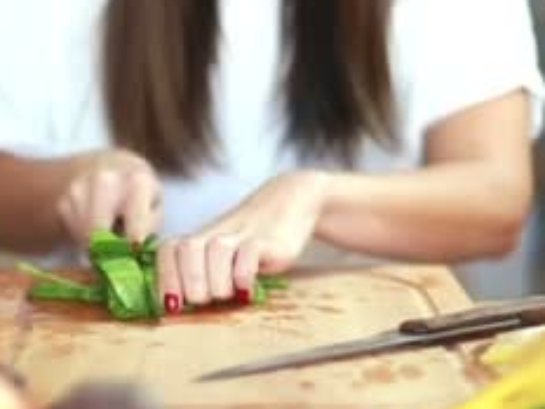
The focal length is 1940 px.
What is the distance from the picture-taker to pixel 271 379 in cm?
109

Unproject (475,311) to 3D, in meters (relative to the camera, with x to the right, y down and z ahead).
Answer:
(0.13, 0.07, 1.22)

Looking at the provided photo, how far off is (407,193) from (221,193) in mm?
246

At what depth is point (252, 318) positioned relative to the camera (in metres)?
1.30

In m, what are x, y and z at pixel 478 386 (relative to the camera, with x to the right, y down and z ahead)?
(0.11, 0.10, 1.06)

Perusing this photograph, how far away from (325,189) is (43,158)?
15.1 inches

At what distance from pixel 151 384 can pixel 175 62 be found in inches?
30.5

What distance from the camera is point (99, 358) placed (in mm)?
1180

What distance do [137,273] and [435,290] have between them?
23cm

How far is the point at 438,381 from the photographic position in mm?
1078

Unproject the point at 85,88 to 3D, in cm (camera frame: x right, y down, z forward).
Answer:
(-18, -11, 188)

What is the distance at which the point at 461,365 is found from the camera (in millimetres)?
1116

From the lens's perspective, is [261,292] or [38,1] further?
[38,1]

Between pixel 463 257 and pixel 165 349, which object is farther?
pixel 463 257

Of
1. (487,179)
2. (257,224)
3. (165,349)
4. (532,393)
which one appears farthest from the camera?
(487,179)

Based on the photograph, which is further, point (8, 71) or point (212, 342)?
point (8, 71)

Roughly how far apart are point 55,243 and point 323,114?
0.28 m

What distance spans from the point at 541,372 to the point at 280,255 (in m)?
0.51

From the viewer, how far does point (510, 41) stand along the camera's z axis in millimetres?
1851

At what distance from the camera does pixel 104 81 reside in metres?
1.85

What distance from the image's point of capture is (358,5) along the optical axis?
182cm

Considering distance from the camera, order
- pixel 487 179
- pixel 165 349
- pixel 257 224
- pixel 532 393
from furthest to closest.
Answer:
pixel 487 179 → pixel 257 224 → pixel 165 349 → pixel 532 393

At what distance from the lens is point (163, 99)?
5.94ft
